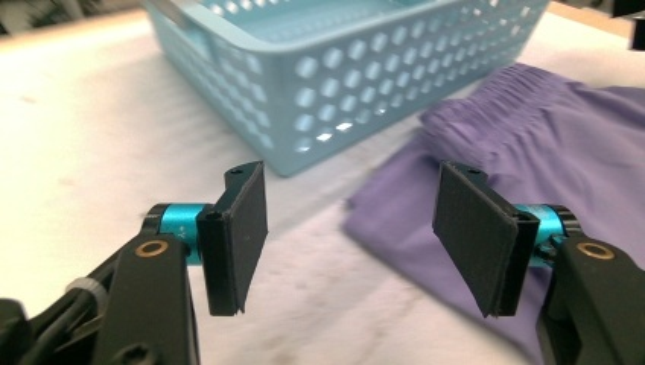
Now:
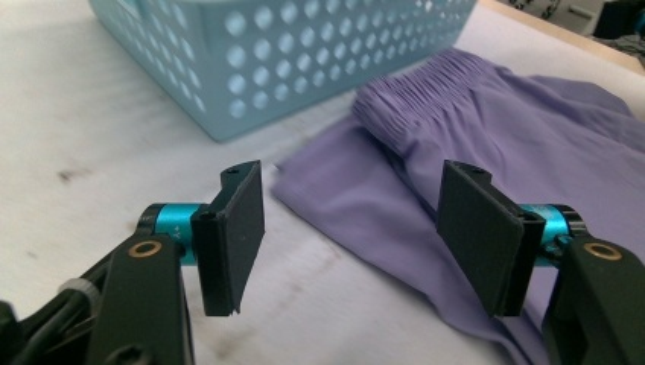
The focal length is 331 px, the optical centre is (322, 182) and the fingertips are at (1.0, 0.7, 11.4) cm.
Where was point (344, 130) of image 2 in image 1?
[412, 159]
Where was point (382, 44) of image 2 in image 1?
[445, 68]
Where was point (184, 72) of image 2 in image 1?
[254, 112]
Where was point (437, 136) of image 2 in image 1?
[512, 163]
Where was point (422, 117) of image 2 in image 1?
[494, 144]
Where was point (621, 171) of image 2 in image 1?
out of view
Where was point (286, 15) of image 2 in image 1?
[354, 53]
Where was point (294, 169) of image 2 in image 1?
[364, 204]
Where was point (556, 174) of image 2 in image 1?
out of view
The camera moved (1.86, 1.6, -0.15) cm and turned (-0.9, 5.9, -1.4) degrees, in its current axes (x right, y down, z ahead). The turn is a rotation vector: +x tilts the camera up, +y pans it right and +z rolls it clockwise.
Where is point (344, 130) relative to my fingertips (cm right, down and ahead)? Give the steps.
Same point in image 1: (412, 159)
Lens distortion: small
Without the rotation = (412, 159) rotated by (0.9, -5.9, 1.4) degrees = (377, 156)
Parallax in x = 377 - 344 = 33 px
Pixels from centre = 377 - 322 = 55 px
Depth = (focal length × move right - pixels from centre × move ahead) / parallax = (331 × 1.86 - 55 × (-0.15)) / 33 = (615.66 - (-8.25)) / 33 = 623.91 / 33 = 18.9 cm
Right of the camera = (x - centre x) × depth / focal length = (344 - 322) × 18.9 / 331 = 1.3 cm
Down from the camera = (y - centre y) × depth / focal length = (130 - 182) × 18.9 / 331 = -3.0 cm
From the fingertips = (right, down, depth) - fingertips = (1.3, -3.0, 18.9) - (1.0, 0.7, 11.4) = (0.3, -3.7, 7.5) cm
Between the fingers? no
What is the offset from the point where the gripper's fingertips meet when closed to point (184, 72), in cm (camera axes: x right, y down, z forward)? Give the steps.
Same point in image 1: (254, 112)
Lens distortion: small
Without the rotation = (254, 112) rotated by (0.9, -5.9, 1.4) degrees = (219, 102)
Parallax in x = 219 - 184 = 35 px
Pixels from centre = 219 - 322 = -103 px
Depth = (focal length × move right - pixels from centre × move ahead) / parallax = (331 × 1.86 - (-103) × (-0.15)) / 35 = (615.66 - 15.45) / 35 = 600.21 / 35 = 17.1 cm
Right of the camera = (x - centre x) × depth / focal length = (184 - 322) × 17.1 / 331 = -7.1 cm
Down from the camera = (y - centre y) × depth / focal length = (72 - 182) × 17.1 / 331 = -5.7 cm
From the fingertips = (right, down, depth) - fingertips = (-7.1, -5.7, 17.1) - (1.0, 0.7, 11.4) = (-8.1, -6.4, 5.7) cm
Between the fingers? no
